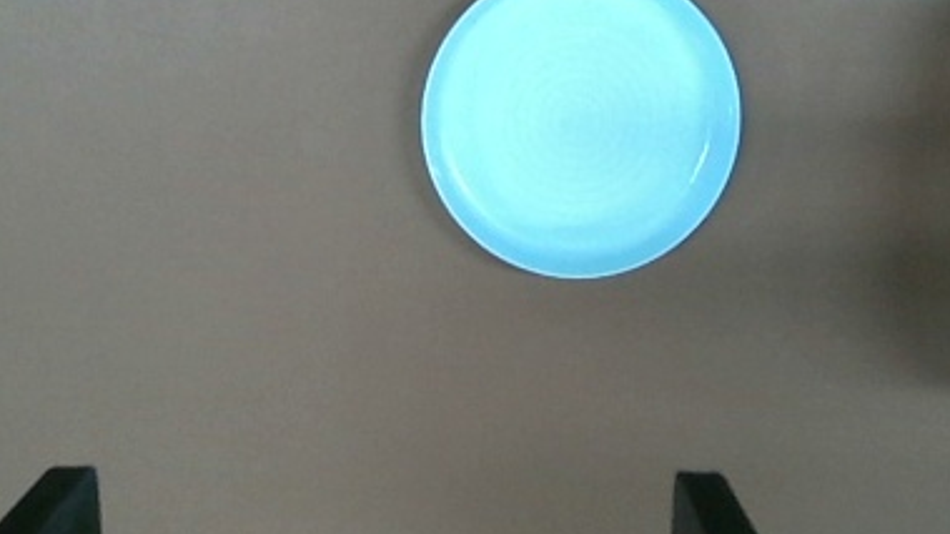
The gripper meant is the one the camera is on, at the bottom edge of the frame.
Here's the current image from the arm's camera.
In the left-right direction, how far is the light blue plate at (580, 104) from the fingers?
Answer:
Close to 9 centimeters right.
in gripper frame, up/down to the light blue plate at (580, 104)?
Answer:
That's 6 centimeters up, gripper frame.
